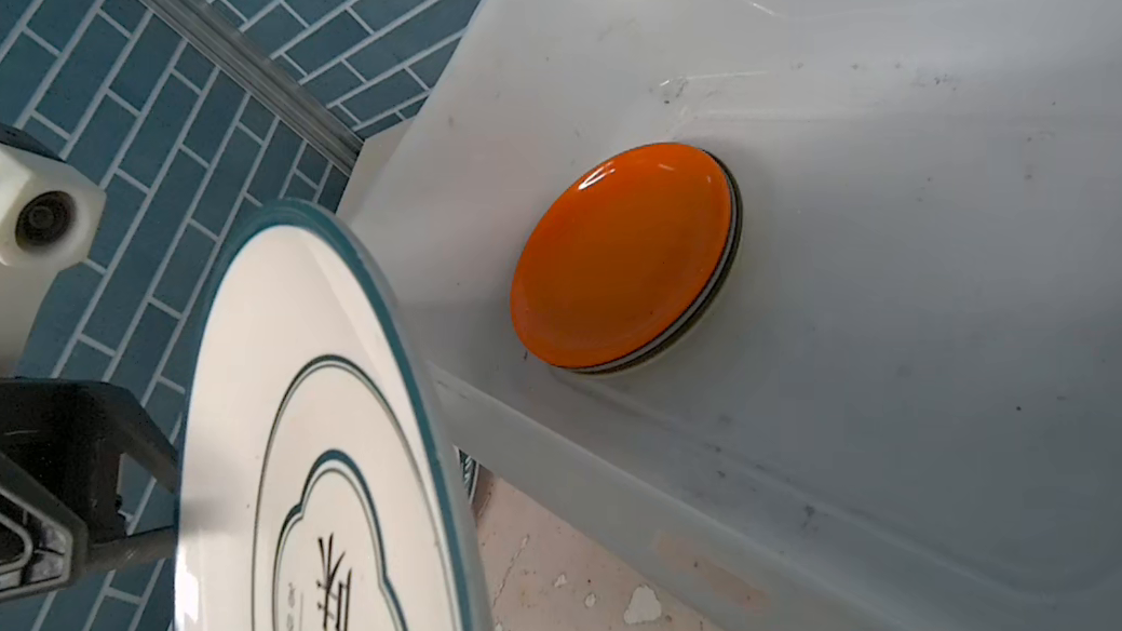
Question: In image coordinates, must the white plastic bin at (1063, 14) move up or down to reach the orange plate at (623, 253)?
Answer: down

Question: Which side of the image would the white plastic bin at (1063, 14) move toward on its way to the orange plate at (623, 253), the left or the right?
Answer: left

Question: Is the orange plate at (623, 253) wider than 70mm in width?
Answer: yep

